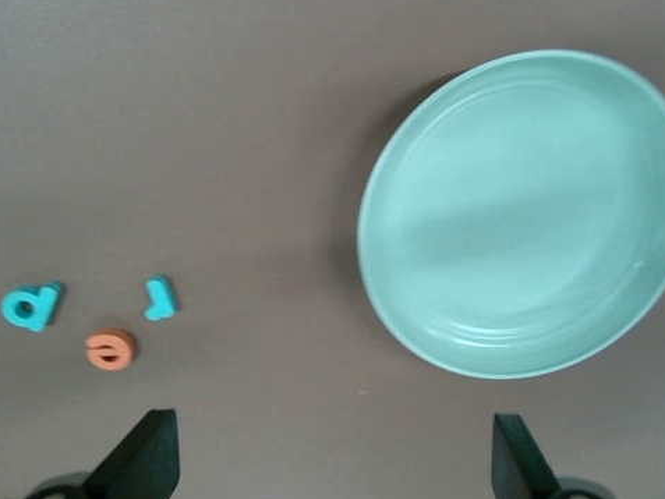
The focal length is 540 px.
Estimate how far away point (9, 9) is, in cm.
26.3
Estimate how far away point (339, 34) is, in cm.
28.3
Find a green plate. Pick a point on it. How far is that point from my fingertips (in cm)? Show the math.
Where the fingertips would meet: pixel (340, 425), depth ≈ 16.4 cm
Green plate: pixel (531, 195), depth ≈ 32.3 cm
Forward = object depth − fingertip depth = 32.3 − 16.4 = 15.9 cm
Right of the fingertips ≈ 10.4 cm
Down from the fingertips ≈ -8.0 cm
Distance = √(forward² + right² + down²) = √(15.9² + 10.4² + (-8.0)²) = 20.6 cm
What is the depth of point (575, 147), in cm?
31.5
